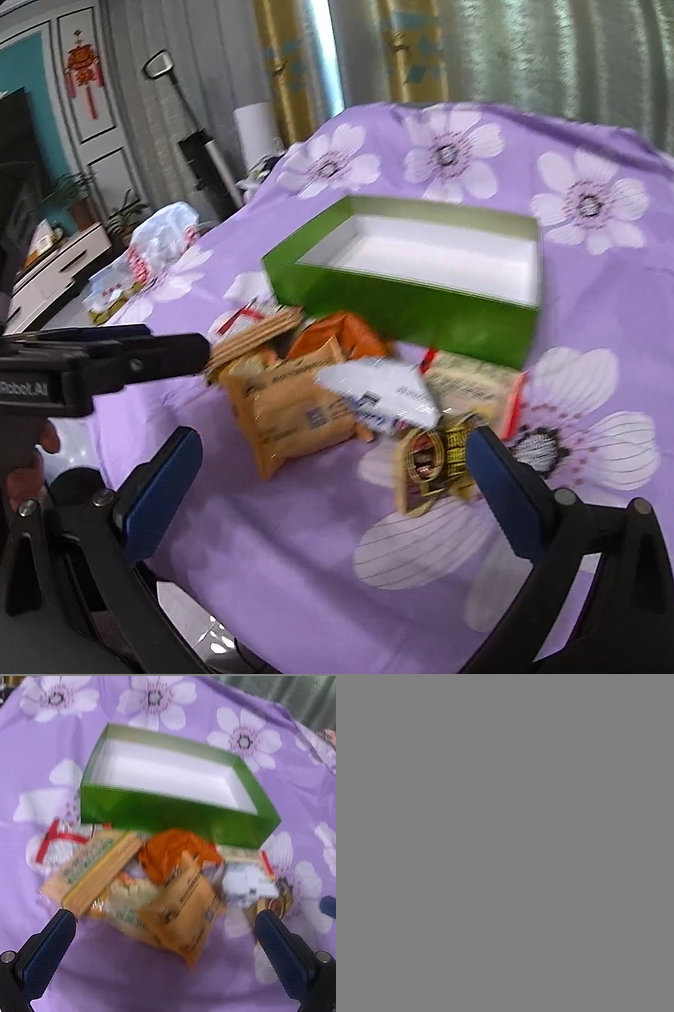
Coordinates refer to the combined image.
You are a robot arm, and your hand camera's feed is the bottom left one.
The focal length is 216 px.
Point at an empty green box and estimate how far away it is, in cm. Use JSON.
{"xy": [175, 814], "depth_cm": 25.2}
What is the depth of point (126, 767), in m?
0.368
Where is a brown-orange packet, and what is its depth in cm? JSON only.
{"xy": [186, 906], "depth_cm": 17.6}
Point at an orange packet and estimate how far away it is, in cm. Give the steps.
Position in the image: (175, 849)
Opposite edges: (141, 865), (207, 841)
Size in the image = sqrt((207 - 141)^2 + (865 - 841)^2) = 70 px
Physical size ≈ 7.4 cm
Distance from the camera = focal length * physical size / size in the image = 216 * 7.4 / 70 = 22.8 cm
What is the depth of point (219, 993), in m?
0.171
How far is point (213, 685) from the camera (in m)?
0.482
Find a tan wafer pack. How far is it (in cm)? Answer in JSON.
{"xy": [95, 874], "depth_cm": 18.0}
